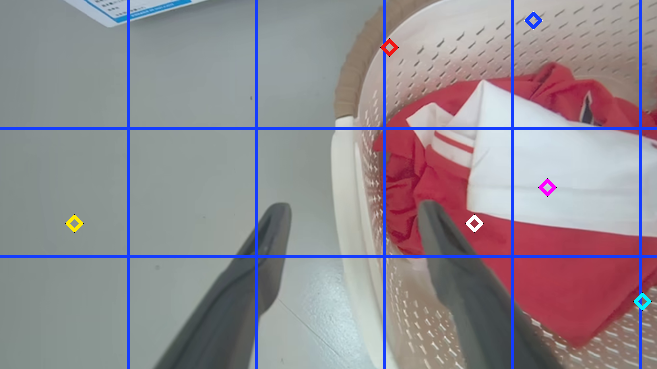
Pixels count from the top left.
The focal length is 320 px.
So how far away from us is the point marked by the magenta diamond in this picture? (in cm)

16.9

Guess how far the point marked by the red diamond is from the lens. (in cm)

14.4

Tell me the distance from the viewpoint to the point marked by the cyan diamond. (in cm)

21.6

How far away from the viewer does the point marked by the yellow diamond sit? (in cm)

30.6

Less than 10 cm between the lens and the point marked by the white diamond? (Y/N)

N

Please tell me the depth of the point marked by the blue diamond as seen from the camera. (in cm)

16.1

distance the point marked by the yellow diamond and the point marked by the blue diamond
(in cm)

39.1

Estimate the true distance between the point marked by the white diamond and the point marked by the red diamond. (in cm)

11.8

